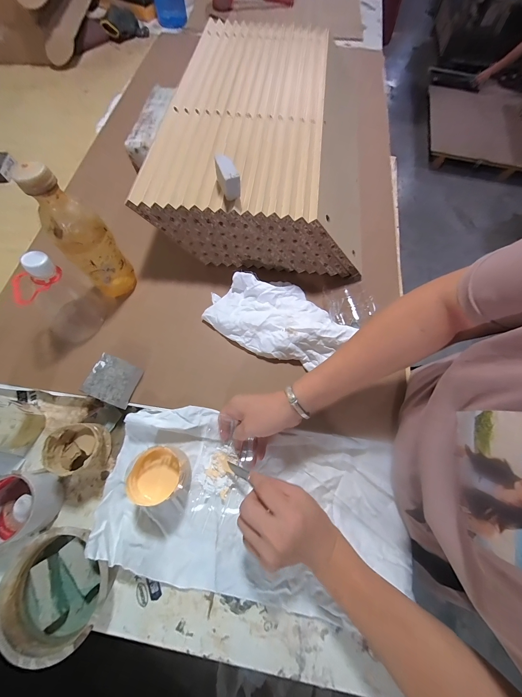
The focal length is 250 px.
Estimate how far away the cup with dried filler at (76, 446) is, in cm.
36.5
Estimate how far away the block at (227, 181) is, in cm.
37.9
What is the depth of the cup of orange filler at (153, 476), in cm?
34.6
